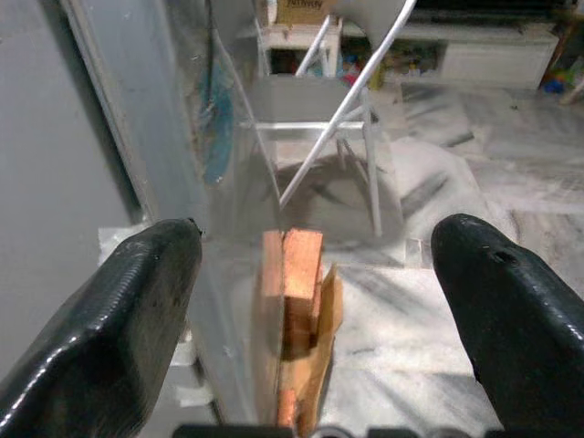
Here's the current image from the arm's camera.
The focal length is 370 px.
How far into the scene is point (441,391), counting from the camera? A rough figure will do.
83cm.

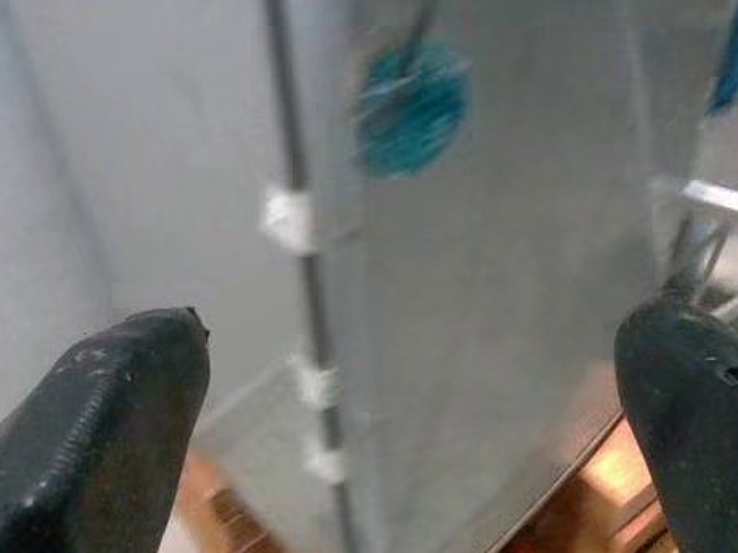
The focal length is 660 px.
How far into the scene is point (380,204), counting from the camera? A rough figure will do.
36cm.

